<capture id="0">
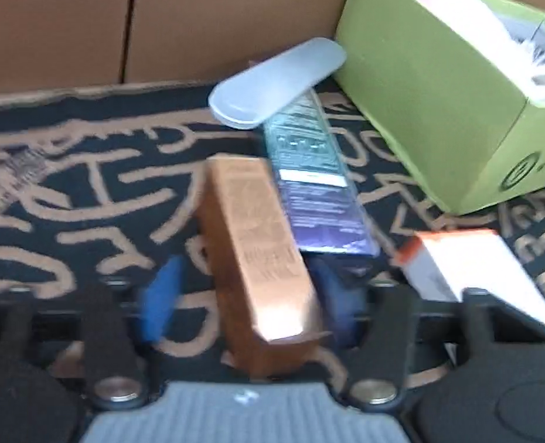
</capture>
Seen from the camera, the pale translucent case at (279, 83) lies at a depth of 9.2 in.
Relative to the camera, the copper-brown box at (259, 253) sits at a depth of 5.6 in.
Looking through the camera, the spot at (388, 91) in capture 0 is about 10.9 in away.
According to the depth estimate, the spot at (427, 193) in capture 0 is 10.2 in from the camera.
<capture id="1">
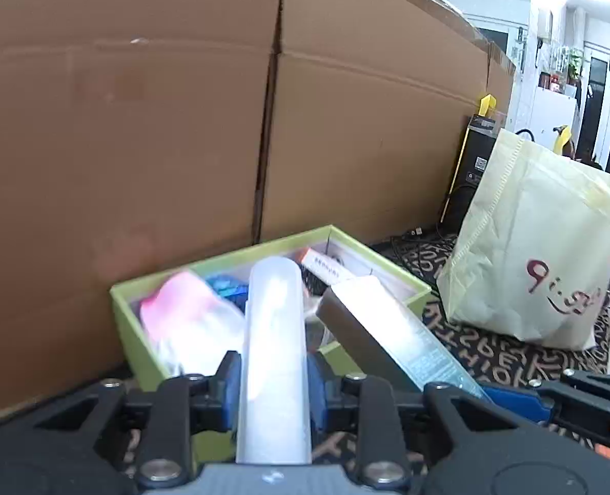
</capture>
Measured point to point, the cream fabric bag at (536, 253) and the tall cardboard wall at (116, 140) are 18.6 in apart.
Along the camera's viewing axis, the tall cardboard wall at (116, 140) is 10.9 in out.
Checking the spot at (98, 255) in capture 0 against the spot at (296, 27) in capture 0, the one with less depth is the spot at (98, 255) in capture 0.
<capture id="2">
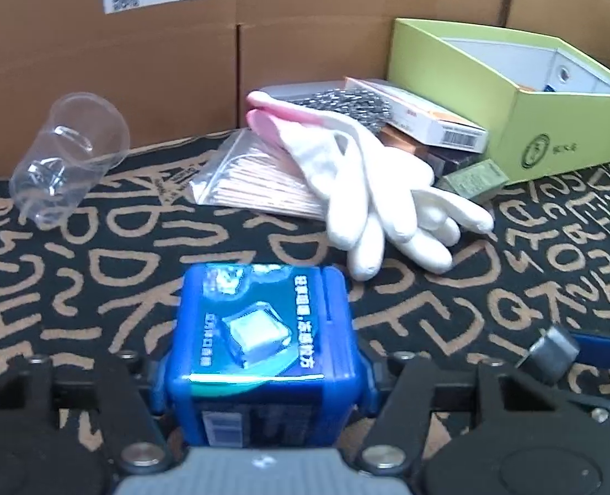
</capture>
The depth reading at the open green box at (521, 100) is 9.8 in.
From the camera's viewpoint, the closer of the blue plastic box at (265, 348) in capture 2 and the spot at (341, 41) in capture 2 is the blue plastic box at (265, 348) in capture 2.
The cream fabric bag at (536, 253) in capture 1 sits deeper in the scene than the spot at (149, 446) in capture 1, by 13.9 in.
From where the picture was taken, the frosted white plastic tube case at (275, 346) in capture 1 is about 5.3 in away.
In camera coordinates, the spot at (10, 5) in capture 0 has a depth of 6.9 in.
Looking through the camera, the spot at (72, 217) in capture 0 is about 6.9 in away.
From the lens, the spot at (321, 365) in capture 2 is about 4.4 in away.
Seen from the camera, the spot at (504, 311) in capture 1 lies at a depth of 17.8 in.
